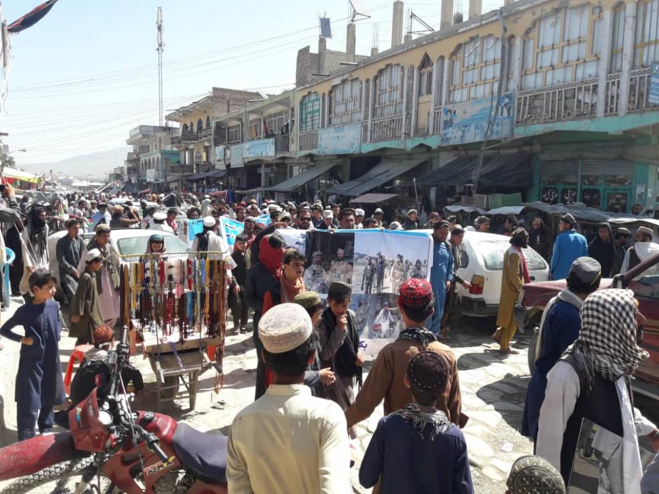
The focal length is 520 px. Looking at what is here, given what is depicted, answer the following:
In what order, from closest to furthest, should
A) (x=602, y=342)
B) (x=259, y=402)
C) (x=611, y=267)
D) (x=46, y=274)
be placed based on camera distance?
(x=259, y=402) < (x=602, y=342) < (x=46, y=274) < (x=611, y=267)

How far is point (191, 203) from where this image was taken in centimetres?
2534

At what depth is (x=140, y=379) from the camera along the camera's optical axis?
12.3 feet

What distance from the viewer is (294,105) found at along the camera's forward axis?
2742 cm

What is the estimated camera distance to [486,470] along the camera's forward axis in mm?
4102

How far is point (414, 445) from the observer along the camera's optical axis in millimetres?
2096

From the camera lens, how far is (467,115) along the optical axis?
53.2 ft

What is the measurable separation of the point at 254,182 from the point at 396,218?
20.2 metres

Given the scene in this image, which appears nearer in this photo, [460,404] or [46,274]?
[460,404]

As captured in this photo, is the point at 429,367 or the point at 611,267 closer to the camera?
the point at 429,367

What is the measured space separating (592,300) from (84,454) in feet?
9.74

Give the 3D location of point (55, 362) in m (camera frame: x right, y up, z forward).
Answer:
(-2.24, -0.94, 4.21)

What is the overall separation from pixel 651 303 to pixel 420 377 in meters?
3.53

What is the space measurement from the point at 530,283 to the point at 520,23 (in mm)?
10935

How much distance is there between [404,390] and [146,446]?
1.50 m

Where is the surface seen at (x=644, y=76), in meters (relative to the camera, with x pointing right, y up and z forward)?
(7.12, 3.85, 11.65)

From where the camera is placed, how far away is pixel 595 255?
9.25 m

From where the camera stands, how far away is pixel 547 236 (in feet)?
41.6

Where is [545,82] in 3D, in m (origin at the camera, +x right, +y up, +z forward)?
(5.89, 4.49, 14.04)

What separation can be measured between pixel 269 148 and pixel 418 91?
12.5 meters

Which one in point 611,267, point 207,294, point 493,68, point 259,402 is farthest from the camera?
point 493,68

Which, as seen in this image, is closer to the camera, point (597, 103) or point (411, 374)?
point (411, 374)

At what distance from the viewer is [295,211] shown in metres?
13.6
